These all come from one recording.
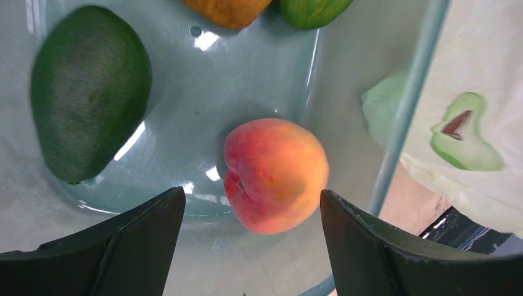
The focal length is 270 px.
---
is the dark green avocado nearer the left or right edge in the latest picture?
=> Left
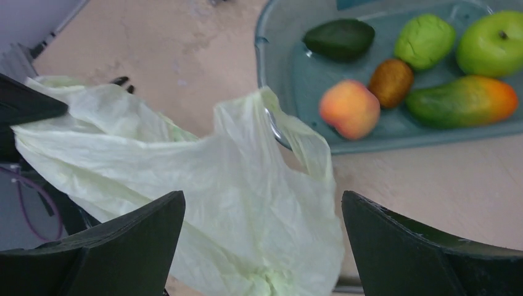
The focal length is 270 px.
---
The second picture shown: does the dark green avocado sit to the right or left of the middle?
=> Right
